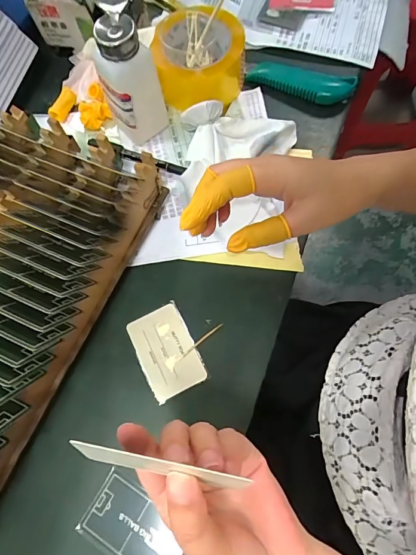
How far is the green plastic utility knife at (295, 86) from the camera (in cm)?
44.6
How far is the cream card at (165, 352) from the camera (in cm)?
36.1
